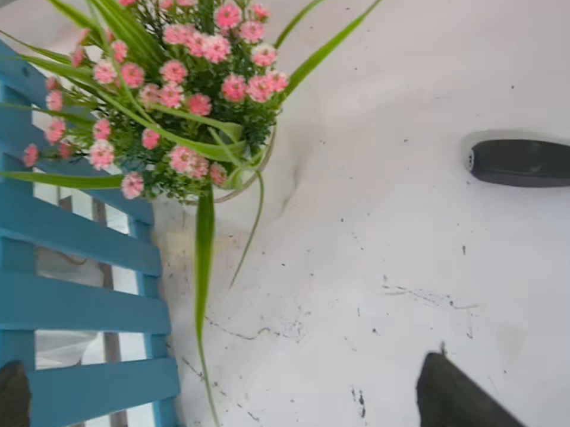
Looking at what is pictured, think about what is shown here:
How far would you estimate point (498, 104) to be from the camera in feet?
0.937

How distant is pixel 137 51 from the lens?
15.8 cm

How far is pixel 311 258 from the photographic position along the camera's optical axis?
280 millimetres

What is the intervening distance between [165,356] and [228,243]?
0.082 meters

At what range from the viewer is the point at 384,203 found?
28.2 cm

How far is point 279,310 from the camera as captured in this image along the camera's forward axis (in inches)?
10.83

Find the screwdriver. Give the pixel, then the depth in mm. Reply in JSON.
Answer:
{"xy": [567, 165], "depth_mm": 252}

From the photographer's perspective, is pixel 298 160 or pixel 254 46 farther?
pixel 298 160

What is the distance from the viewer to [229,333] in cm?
27.7

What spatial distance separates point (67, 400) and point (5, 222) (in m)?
0.073

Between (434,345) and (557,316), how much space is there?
0.065m

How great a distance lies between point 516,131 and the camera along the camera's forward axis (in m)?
0.280

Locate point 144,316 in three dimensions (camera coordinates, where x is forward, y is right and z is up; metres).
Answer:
(0.245, -0.088, -0.059)

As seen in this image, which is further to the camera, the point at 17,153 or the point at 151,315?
the point at 151,315

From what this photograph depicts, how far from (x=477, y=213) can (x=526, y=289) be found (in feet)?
0.147

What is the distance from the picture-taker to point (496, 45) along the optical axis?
0.296m

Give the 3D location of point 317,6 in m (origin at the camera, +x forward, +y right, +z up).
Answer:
(0.329, 0.026, 0.163)

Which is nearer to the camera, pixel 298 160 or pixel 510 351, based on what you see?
pixel 510 351
